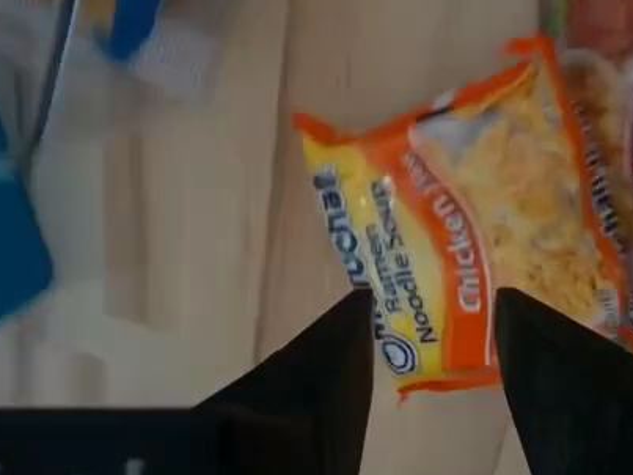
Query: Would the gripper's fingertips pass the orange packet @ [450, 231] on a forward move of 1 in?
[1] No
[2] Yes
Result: 1
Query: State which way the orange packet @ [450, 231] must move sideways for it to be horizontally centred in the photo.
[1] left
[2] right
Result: 1
